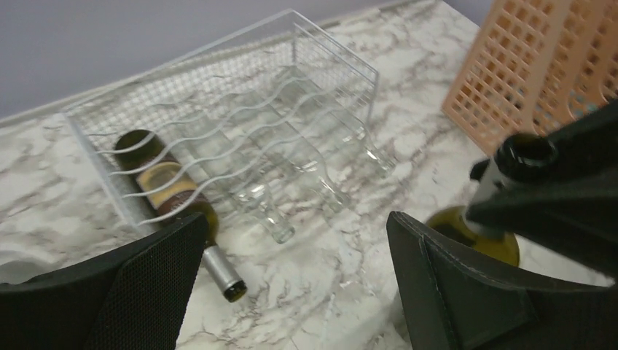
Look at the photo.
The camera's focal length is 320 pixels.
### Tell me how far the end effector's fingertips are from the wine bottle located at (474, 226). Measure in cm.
11.8 cm.

